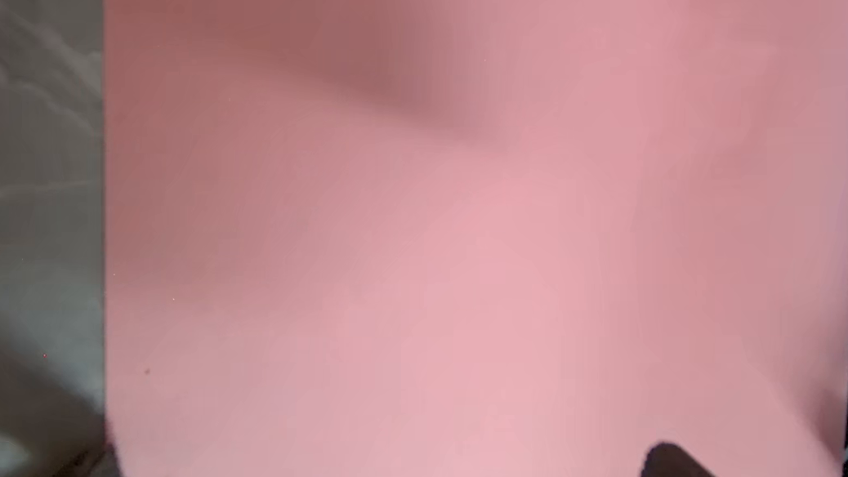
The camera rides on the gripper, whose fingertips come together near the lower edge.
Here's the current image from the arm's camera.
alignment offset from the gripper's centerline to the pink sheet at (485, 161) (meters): right by 0.025, up by 0.027
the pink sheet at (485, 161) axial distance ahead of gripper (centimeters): 6.0
